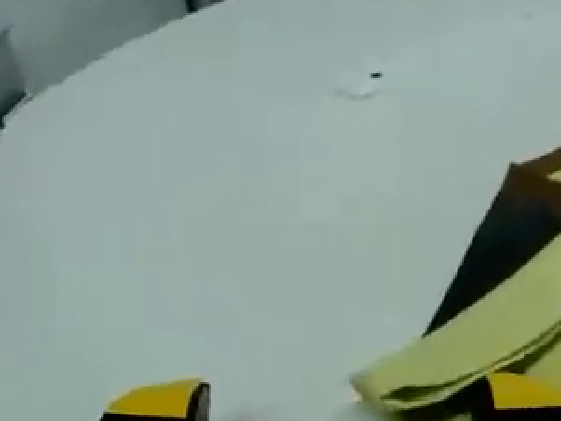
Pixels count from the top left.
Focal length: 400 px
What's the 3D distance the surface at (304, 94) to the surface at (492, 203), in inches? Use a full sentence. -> The 3D distance between the surface at (304, 94) and the surface at (492, 203) comes to 7.3 in.
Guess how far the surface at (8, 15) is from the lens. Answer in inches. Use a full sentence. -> In camera coordinates, the surface at (8, 15) has a depth of 65.2 in.
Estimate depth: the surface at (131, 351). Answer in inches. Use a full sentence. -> The surface at (131, 351) appears at a camera distance of 6.8 in.
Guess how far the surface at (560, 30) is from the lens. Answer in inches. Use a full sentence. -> In camera coordinates, the surface at (560, 30) has a depth of 11.4 in.
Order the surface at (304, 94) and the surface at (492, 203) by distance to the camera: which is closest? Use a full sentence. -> Of the surface at (304, 94) and the surface at (492, 203), the lower depth value goes to the surface at (492, 203).
